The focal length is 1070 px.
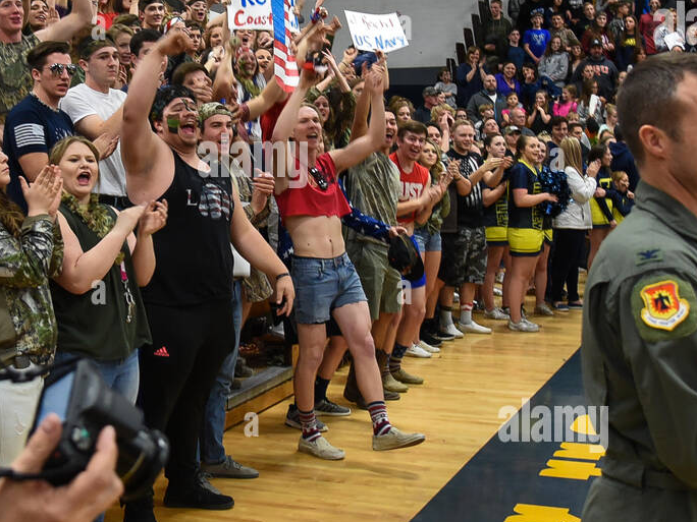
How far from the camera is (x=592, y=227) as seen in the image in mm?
11115

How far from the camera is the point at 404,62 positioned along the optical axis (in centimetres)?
2047

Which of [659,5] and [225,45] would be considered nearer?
[225,45]

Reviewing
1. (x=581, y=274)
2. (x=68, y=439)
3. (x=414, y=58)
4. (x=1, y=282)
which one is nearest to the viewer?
(x=68, y=439)

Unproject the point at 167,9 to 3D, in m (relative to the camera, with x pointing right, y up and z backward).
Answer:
(-1.47, 2.04, -8.48)

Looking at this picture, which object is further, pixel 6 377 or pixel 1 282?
pixel 1 282

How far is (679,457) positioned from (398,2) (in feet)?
62.5

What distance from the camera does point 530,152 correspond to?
379 inches

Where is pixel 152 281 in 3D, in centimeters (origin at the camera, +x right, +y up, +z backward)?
(-84, -9, -452)

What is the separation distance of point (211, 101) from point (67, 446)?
4704 mm

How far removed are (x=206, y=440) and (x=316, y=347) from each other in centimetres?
85

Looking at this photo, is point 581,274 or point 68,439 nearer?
point 68,439

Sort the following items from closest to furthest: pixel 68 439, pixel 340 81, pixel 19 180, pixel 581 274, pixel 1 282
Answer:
pixel 68 439, pixel 1 282, pixel 19 180, pixel 340 81, pixel 581 274

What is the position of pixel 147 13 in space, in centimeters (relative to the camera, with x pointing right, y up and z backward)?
(-146, 180, -759)

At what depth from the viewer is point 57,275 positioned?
155 inches

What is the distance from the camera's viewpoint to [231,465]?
5.29 meters

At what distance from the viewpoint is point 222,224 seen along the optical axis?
466 cm

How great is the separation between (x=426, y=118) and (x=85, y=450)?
483 inches

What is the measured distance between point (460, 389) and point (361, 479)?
207 centimetres

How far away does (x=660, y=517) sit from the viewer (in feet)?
6.96

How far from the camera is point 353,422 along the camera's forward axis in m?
6.44

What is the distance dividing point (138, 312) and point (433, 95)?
7489mm

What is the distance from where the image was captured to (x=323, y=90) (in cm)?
706
